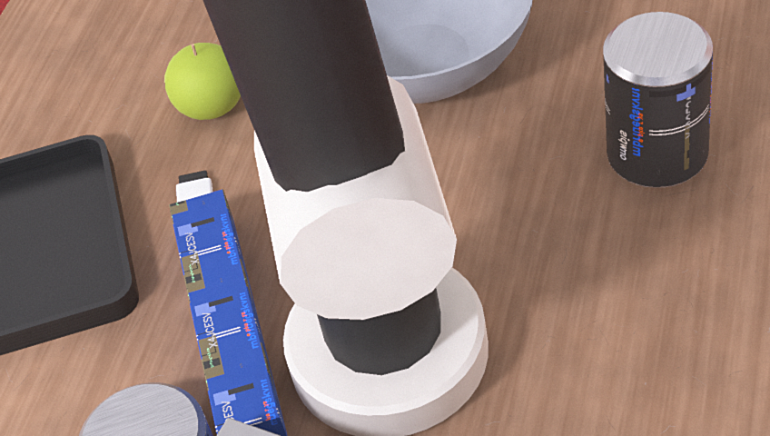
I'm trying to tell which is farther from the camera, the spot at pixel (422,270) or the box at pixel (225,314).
The more distant is the box at pixel (225,314).
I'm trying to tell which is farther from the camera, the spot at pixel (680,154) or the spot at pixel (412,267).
The more distant is the spot at pixel (680,154).
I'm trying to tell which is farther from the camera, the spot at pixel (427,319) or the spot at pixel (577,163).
The more distant is the spot at pixel (577,163).
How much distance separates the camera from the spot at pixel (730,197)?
Close to 40.7 in.
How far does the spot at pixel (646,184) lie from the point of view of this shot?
I'd estimate 41.1 in.
